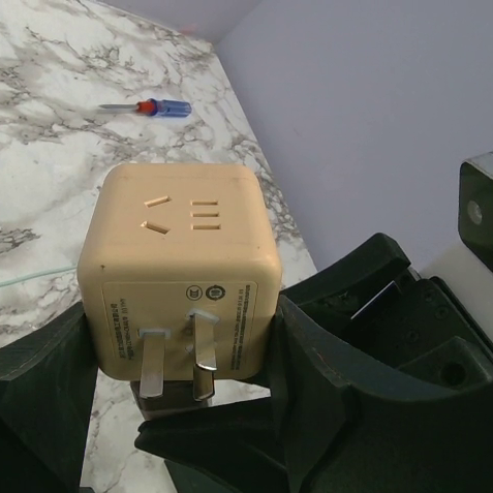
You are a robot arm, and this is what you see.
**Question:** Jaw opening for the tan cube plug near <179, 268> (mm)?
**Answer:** The tan cube plug near <179, 268>: about 55 mm.

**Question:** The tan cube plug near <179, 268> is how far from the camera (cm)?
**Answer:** About 10.6 cm.

